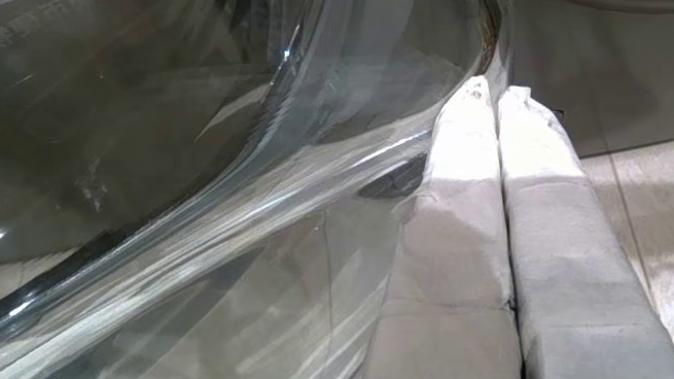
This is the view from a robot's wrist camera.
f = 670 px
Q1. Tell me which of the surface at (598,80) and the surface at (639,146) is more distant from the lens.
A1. The surface at (639,146) lies farther out.

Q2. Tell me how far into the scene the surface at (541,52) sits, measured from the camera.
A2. Roughly 0.562m from the viewpoint.

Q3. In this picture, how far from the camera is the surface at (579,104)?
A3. 0.658m or so.

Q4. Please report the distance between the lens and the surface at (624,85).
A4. Looks like 0.633m.

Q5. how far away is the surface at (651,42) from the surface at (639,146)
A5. My estimate is 0.259m.

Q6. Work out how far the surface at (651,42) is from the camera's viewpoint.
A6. Around 0.559m.

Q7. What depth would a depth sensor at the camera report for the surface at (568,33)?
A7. Roughly 0.539m from the viewpoint.

